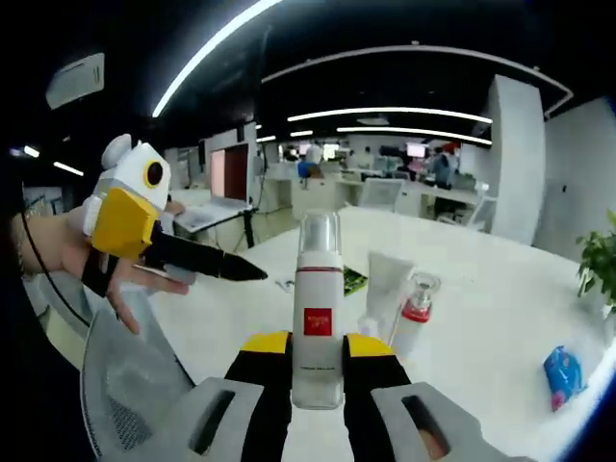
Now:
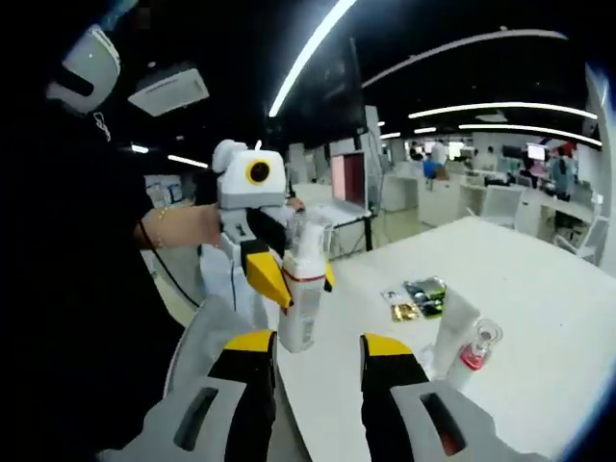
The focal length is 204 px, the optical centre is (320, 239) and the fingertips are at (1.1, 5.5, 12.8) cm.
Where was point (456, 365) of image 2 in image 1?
[401, 323]
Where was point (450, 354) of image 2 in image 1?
[391, 315]
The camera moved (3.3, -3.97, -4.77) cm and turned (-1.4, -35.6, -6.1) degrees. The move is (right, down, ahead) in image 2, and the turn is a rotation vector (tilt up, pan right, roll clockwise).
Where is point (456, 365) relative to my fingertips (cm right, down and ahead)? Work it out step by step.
Match in image 1: (401, 323)
Lens distortion: too large to triangulate
Depth by eye ≈ 18.2 cm
Right of the camera ≈ 17.7 cm
Down from the camera ≈ 16.3 cm
From the fingertips = (right, down, depth) - fingertips = (17.7, 16.3, 18.2) - (1.1, 5.5, 12.8) = (16.6, 10.8, 5.4) cm
Would the fingertips close on that exact spot? no
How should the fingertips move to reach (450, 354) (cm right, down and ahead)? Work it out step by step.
Match in image 1: (391, 315)
Lens distortion: too large to triangulate
Depth by eye ≈ 20.1 cm
Right of the camera ≈ 17.7 cm
Down from the camera ≈ 15.6 cm
From the fingertips = (right, down, depth) - fingertips = (17.7, 15.6, 20.1) - (1.1, 5.5, 12.8) = (16.6, 10.1, 7.3) cm
Would the fingertips close on that exact spot? no
